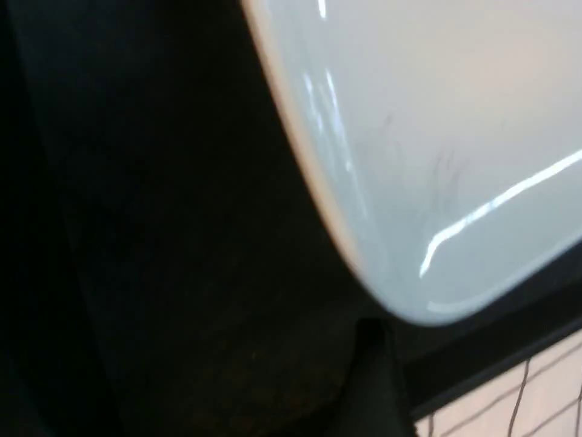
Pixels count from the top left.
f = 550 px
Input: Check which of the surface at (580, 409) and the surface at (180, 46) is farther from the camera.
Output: surface at (580, 409)
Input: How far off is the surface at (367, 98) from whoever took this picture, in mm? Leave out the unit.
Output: 115
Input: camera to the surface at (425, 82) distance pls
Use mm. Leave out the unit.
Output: 120
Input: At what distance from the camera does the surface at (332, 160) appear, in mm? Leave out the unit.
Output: 117
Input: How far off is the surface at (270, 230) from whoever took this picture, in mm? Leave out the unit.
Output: 115
